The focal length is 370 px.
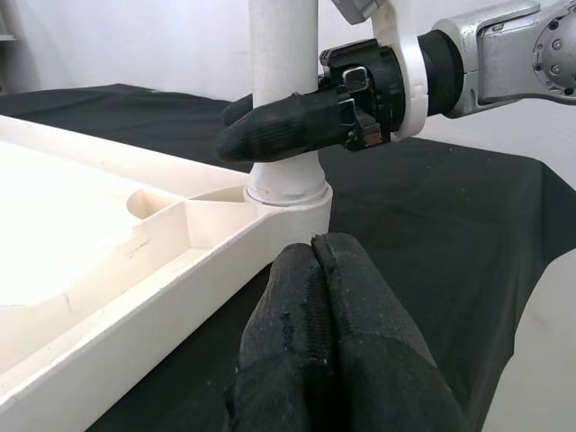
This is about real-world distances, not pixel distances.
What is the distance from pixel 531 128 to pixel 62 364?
0.53 metres

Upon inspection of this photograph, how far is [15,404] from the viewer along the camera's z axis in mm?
121

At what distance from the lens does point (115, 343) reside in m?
0.15

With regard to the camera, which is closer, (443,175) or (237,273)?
(237,273)

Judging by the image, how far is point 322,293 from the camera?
7.2 centimetres

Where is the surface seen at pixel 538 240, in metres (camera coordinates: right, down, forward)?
(0.238, 0.025, 0.352)

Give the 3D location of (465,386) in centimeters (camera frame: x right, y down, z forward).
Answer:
(9.4, 9.3, 19.7)

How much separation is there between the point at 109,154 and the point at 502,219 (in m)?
0.37

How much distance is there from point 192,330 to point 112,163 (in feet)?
0.63

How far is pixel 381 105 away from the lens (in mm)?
208

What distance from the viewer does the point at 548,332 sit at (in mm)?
567

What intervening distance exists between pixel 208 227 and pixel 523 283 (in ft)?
0.82

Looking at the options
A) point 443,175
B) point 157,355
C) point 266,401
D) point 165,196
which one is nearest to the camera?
point 266,401

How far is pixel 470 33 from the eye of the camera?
8.25 inches

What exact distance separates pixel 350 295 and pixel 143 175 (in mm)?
275

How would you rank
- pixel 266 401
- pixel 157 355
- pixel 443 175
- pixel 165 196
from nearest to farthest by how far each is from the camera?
pixel 266 401, pixel 157 355, pixel 165 196, pixel 443 175

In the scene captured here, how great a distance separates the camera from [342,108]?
7.93 inches

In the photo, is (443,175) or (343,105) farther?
(443,175)

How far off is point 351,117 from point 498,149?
14.95 inches

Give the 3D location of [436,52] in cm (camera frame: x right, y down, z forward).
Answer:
(8.5, -9.6, 21.6)

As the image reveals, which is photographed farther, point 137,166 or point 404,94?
point 137,166

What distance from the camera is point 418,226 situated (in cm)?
33.3

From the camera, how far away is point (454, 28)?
0.21 meters
